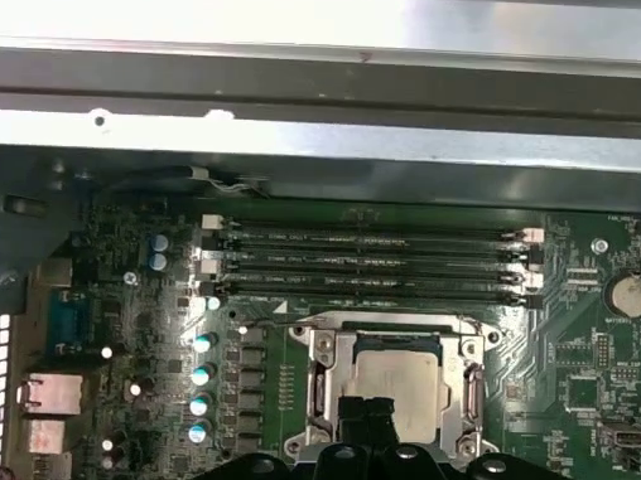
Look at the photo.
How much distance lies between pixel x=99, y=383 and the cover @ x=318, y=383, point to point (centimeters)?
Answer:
Approximately 10.2 cm.
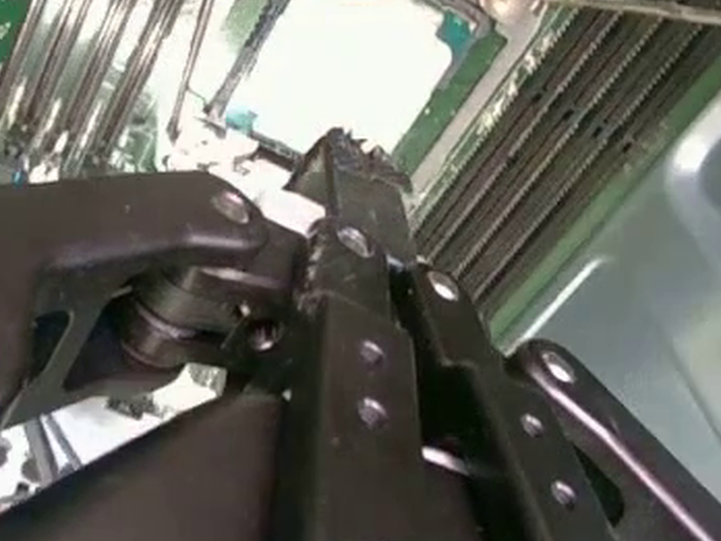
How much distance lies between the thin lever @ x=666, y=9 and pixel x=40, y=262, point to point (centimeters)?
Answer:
Approximately 17.8 cm.
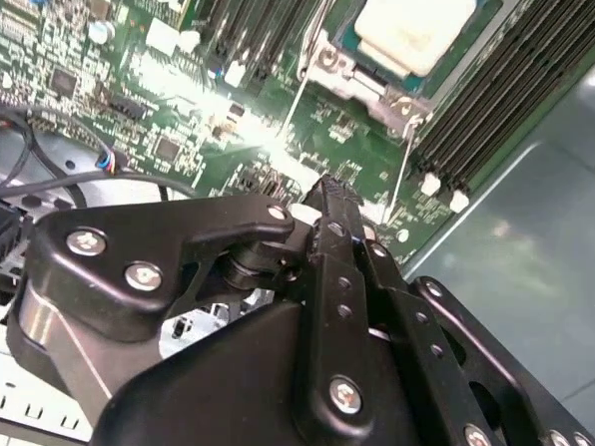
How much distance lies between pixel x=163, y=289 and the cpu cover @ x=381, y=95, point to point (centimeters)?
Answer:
Approximately 15.7 cm.
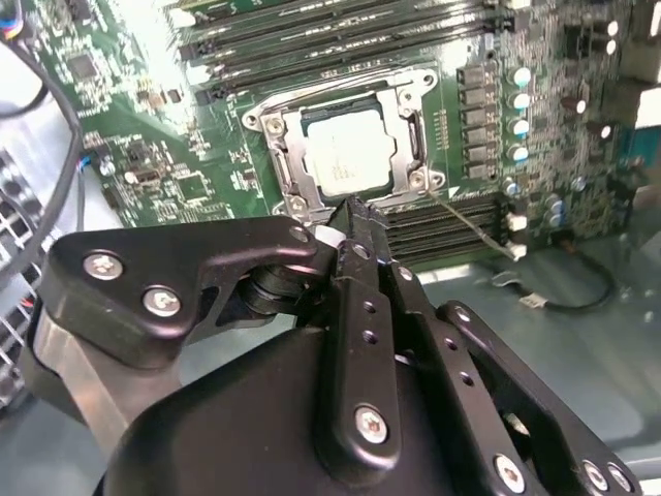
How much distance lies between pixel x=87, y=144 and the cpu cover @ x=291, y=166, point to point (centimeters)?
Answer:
Approximately 11.2 cm.
